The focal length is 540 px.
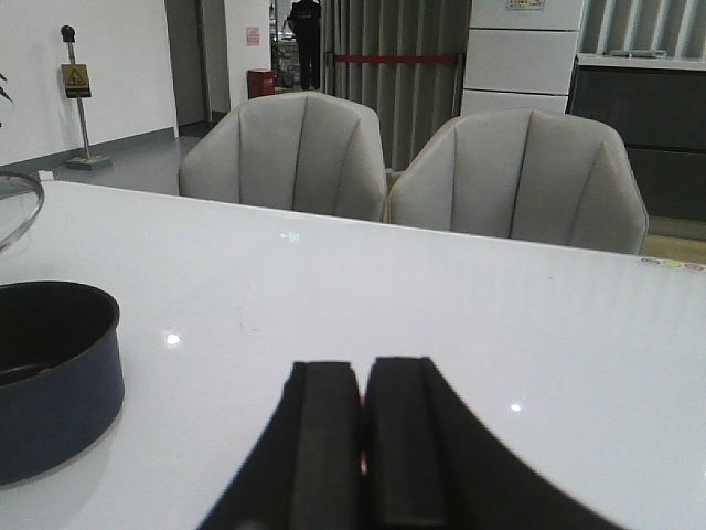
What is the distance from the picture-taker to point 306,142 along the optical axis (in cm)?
126.1

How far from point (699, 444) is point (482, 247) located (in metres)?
0.430

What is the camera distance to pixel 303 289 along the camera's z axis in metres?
0.693

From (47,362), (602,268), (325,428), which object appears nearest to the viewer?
(325,428)

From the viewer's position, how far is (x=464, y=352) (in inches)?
22.26

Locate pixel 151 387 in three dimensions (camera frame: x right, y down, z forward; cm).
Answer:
(-18.1, 12.3, 49.9)

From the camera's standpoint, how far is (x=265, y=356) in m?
0.550

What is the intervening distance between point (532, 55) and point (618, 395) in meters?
2.791

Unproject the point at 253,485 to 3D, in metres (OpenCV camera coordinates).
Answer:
(-0.014, 0.032, 0.076)

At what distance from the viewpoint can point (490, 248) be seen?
833 millimetres

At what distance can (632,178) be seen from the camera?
0.997m

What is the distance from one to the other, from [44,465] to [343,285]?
1.286ft

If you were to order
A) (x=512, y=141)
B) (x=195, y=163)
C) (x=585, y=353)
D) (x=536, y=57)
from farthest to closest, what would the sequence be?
(x=536, y=57) → (x=195, y=163) → (x=512, y=141) → (x=585, y=353)

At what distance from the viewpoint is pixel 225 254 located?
31.22 inches

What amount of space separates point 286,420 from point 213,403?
413mm

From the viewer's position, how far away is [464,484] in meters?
0.075

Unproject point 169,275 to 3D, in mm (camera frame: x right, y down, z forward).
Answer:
(-239, 31, 722)

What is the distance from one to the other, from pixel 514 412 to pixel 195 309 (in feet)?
1.209

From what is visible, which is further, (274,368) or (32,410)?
(274,368)

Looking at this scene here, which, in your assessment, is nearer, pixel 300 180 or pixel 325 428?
pixel 325 428

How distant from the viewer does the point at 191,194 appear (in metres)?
1.222

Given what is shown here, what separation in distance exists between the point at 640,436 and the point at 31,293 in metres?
0.548

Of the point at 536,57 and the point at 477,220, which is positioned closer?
the point at 477,220
